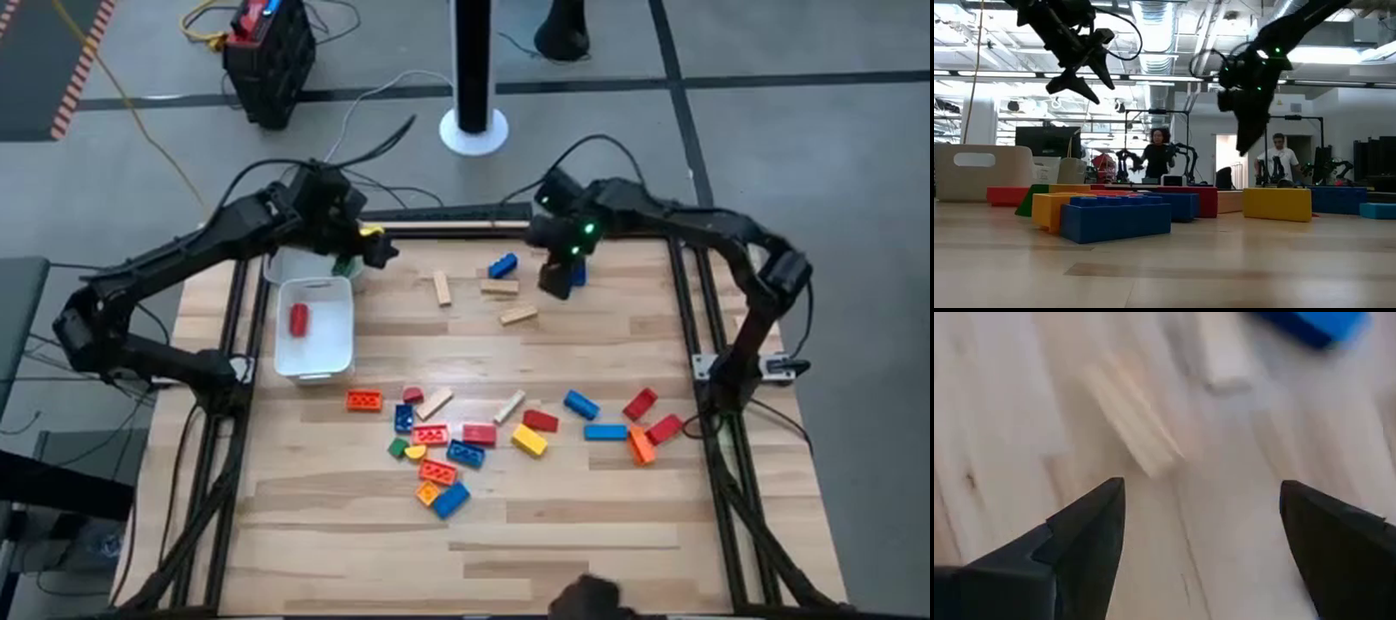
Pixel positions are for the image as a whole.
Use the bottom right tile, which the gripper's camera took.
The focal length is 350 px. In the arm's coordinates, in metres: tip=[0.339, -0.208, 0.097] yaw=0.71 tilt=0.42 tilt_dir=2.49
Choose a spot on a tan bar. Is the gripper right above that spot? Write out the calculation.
Tan bar: at (1132, 418)
Where the gripper would land: (1206, 473)
Offset right in the picture ~ -0.044 m
Offset up in the picture ~ 0.034 m
Picture right, in the arm's axes = (cos(yaw), sin(yaw)) = (cos(0.71), sin(0.71)) = (0.758, 0.652)
Picture up, in the arm's axes = (-sin(yaw), cos(yaw)) = (-0.652, 0.758)
Move = offset right * picture right + offset up * picture up = -0.044 * (0.758, 0.652) + 0.034 * (-0.652, 0.758) = (-0.056, -0.003) m
New position = tip + move = (0.339, -0.208) + (-0.056, -0.003) = (0.283, -0.211) m
Length of the move = sqrt((-0.056)**2 + (-0.003)**2) = 0.056 m
Lined up (within 0.02 m)? 0.056 >= 0.02, so no
